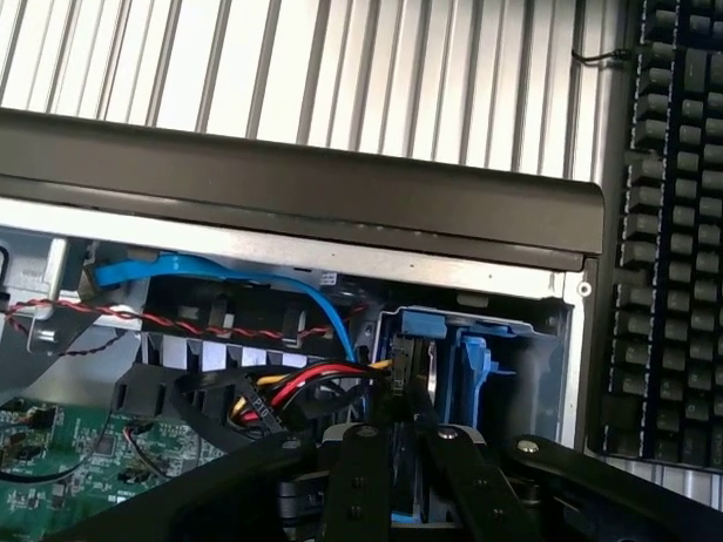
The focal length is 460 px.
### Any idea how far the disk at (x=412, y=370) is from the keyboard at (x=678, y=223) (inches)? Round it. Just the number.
9

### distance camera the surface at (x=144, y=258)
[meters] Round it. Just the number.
0.18

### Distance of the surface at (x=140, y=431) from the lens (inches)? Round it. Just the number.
12

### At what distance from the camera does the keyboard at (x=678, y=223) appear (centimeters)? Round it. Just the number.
31

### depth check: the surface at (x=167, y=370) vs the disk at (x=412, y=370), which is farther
surface at (x=167, y=370)

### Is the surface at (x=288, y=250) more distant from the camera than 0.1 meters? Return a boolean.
true

